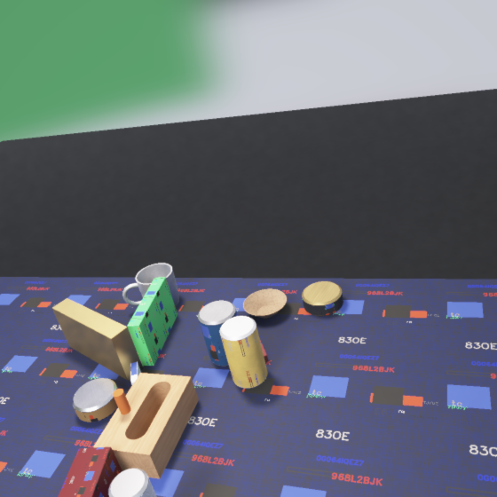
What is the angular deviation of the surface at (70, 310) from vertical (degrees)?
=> Approximately 90°
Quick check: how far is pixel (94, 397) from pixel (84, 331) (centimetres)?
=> Approximately 15.1 cm
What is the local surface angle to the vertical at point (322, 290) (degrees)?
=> Approximately 90°
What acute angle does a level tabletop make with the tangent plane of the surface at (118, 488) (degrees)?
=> Approximately 0°
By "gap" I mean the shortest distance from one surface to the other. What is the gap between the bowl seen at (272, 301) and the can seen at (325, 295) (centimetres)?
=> Approximately 3.3 cm
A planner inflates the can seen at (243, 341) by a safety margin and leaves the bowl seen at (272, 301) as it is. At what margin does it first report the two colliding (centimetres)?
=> Approximately 11.6 cm
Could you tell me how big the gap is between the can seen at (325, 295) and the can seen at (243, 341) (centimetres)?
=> Approximately 17.1 cm
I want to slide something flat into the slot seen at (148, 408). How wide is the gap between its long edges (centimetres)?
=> Approximately 3.9 cm
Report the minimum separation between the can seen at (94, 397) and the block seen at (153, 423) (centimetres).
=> Approximately 4.6 cm
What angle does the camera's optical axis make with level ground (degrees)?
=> Approximately 29°
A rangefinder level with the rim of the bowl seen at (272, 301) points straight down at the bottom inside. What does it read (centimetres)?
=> Approximately 2.6 cm
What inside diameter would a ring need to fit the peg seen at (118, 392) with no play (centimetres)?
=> Approximately 1.8 cm
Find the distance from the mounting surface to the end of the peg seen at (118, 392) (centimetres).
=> Approximately 4.3 cm
